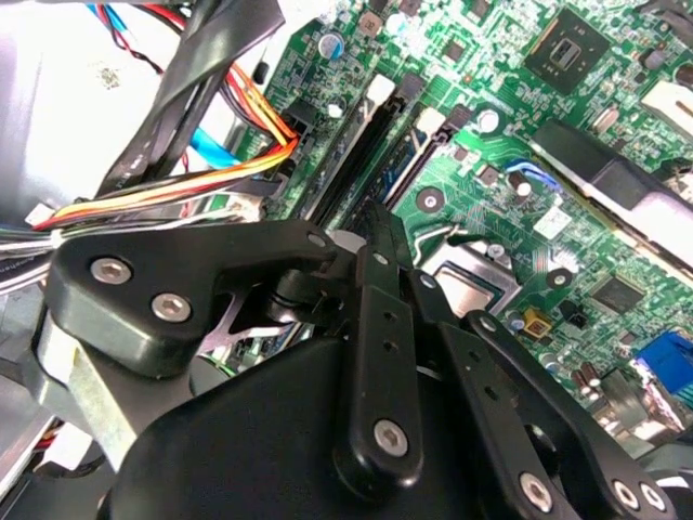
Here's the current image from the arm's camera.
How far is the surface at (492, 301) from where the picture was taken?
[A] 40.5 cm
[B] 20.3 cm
[B]

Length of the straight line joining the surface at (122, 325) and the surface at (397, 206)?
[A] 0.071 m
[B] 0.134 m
[B]

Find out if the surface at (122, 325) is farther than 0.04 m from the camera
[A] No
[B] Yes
[B]

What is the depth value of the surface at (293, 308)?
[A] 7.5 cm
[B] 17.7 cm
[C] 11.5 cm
[C]

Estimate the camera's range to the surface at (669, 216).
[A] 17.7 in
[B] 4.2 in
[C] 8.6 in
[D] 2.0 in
[B]

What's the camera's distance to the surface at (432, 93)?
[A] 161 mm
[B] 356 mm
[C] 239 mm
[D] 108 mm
[A]

